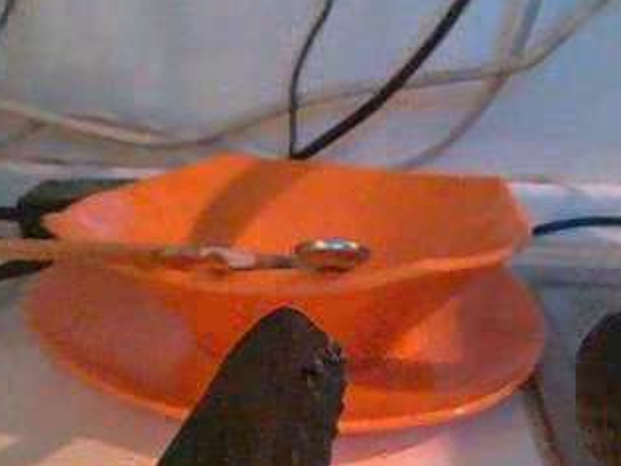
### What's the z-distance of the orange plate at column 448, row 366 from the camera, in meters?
0.333 meters

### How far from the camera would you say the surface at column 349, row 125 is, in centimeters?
44.8 centimeters

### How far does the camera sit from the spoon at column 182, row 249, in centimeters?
29.2 centimeters

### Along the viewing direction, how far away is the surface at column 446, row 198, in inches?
15.8 inches

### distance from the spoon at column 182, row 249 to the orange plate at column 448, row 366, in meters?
0.123 meters

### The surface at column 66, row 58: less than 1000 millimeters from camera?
yep

